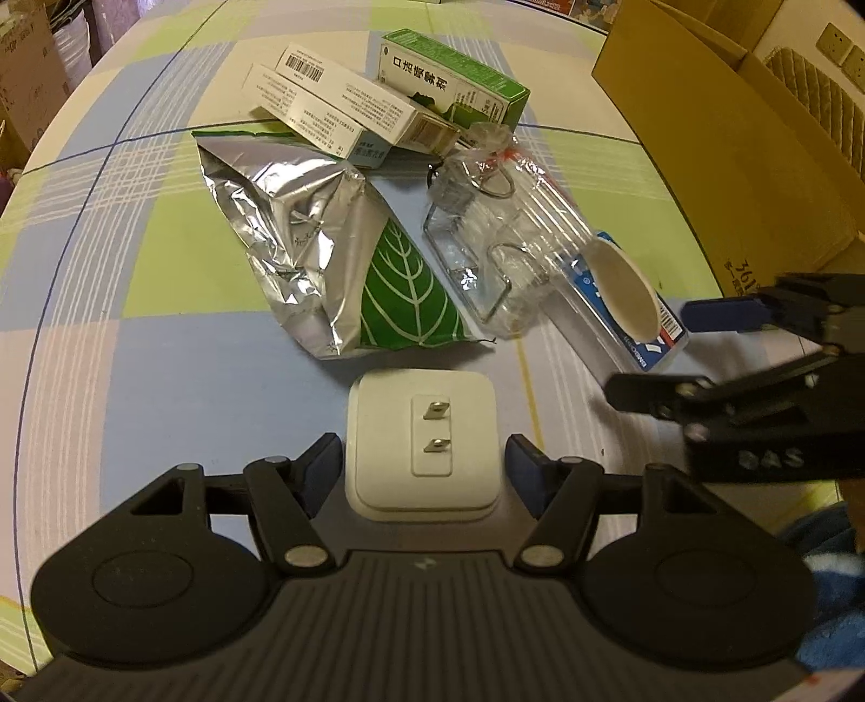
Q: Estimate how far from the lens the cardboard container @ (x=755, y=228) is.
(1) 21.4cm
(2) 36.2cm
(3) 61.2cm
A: 1
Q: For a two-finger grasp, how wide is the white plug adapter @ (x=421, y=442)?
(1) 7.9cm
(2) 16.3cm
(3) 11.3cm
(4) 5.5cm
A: 4
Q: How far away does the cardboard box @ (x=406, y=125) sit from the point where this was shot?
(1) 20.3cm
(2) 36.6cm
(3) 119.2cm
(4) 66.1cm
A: 1
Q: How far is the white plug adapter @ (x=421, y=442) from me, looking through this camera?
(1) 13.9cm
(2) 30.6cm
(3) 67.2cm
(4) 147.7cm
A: 1
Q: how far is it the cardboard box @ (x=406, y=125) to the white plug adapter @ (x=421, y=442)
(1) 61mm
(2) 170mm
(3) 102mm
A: 2
